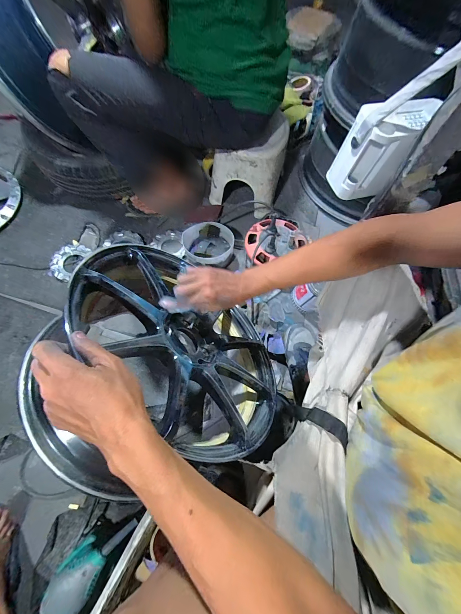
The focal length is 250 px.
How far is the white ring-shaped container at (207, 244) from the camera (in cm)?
84.0
